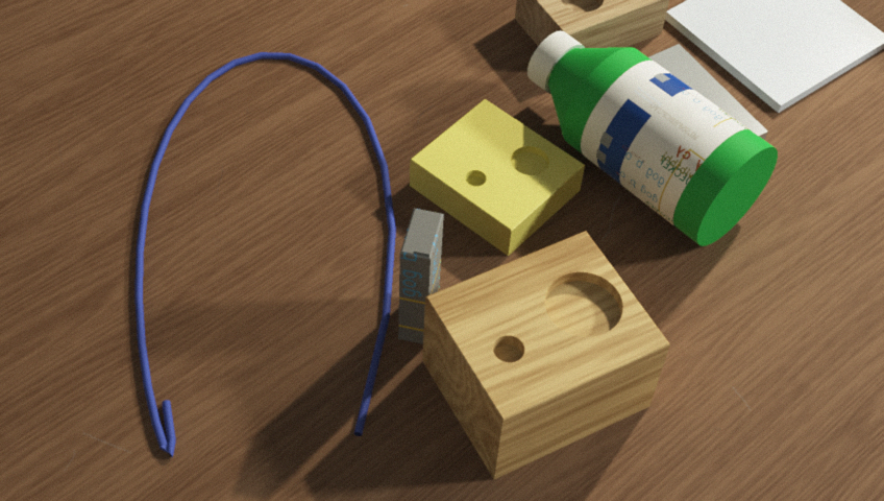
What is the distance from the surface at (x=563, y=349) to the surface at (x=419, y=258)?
approximately 71 mm

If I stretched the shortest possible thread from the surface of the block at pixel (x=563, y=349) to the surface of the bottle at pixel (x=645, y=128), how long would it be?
approximately 55 mm

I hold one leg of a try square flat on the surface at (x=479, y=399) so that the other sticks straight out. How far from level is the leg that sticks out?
approximately 0 degrees

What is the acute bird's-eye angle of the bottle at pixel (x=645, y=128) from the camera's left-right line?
approximately 47 degrees

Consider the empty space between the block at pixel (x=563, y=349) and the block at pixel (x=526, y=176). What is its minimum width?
approximately 35 mm

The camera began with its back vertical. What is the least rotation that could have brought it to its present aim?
approximately 53 degrees

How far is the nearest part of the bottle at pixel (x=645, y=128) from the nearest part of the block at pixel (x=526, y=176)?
approximately 6 mm

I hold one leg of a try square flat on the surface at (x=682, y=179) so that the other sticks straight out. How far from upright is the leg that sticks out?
approximately 56 degrees

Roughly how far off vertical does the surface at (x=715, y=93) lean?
approximately 90 degrees

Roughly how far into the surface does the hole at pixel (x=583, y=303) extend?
approximately 7 mm

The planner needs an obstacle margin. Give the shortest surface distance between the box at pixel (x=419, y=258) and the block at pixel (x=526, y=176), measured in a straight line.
approximately 44 mm

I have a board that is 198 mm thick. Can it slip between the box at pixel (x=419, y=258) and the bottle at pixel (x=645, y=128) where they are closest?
no

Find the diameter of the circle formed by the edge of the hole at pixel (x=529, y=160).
approximately 19 mm

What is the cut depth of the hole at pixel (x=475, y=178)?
approximately 5 mm

